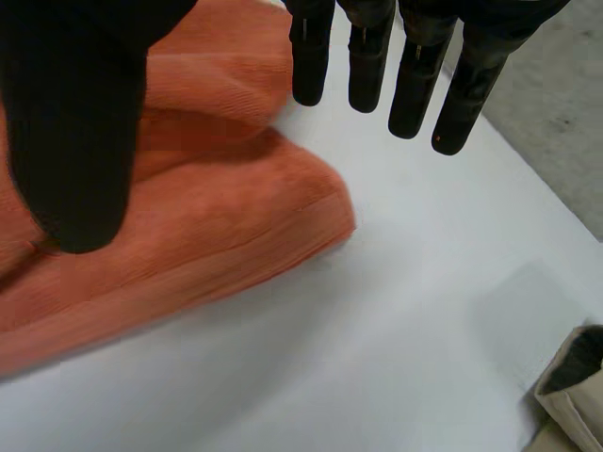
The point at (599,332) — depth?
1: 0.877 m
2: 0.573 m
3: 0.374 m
3
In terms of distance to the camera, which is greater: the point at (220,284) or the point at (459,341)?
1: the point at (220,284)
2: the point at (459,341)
2
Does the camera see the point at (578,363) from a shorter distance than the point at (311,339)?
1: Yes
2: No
2
